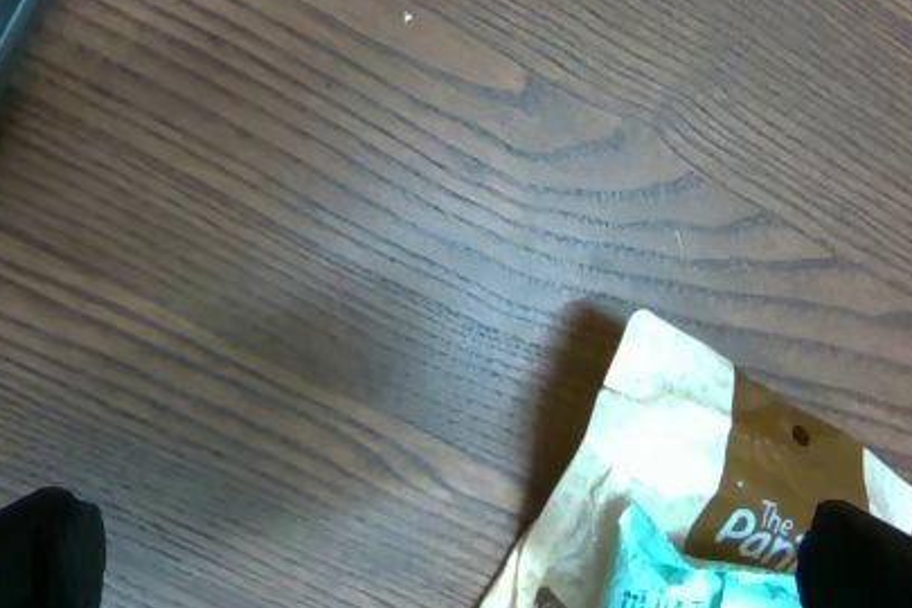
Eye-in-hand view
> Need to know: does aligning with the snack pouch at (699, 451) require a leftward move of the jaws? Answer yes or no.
No.
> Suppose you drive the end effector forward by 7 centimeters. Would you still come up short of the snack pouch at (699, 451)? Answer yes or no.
Yes.
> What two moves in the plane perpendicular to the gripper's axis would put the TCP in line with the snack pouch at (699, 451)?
Right 7.7 centimeters / down 7.1 centimeters.
